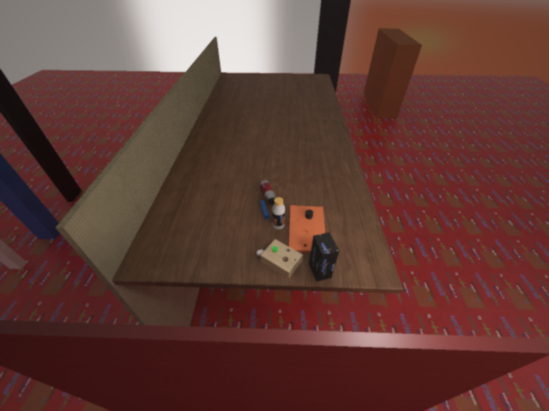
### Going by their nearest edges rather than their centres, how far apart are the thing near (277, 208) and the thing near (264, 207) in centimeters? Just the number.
2.5

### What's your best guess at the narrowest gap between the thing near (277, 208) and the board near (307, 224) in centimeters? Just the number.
2.1

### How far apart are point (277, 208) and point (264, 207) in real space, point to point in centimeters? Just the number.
12.9

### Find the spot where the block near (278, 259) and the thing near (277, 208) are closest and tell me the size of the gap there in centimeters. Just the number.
7.7

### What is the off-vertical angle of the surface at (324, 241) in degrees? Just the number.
90

